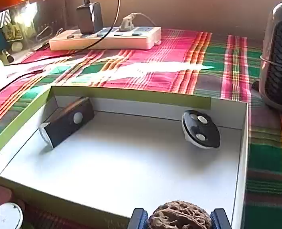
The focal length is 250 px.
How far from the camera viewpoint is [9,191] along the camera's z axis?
0.609 feet

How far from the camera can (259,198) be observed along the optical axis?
0.177 metres

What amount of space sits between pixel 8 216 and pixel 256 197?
20.0cm

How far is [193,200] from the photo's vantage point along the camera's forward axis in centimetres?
18.5

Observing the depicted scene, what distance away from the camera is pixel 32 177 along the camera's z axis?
0.227 metres

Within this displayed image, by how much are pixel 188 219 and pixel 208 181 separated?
107 mm

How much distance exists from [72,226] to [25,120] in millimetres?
148

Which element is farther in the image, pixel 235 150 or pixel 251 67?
pixel 251 67

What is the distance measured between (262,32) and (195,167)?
465 millimetres

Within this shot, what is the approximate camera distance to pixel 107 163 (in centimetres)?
23.1

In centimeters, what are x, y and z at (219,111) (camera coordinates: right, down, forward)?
(8.0, -0.4, 24.3)

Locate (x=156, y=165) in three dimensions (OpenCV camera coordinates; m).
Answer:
(0.013, 0.047, 0.220)

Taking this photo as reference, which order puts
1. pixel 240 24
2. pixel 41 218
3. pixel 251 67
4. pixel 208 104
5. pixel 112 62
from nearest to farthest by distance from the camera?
pixel 41 218 < pixel 208 104 < pixel 251 67 < pixel 112 62 < pixel 240 24

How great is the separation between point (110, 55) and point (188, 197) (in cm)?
33.8

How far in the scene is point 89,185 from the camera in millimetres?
211

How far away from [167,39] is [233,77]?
0.669ft

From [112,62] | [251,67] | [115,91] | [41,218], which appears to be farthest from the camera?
[112,62]

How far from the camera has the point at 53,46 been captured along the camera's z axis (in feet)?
1.793

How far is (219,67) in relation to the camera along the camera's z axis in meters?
0.376

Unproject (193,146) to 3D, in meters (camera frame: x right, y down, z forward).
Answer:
(0.051, 0.031, 0.233)

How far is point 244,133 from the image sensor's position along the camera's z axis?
20.1 cm

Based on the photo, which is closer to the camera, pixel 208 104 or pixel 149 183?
pixel 149 183

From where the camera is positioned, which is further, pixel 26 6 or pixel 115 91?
pixel 26 6
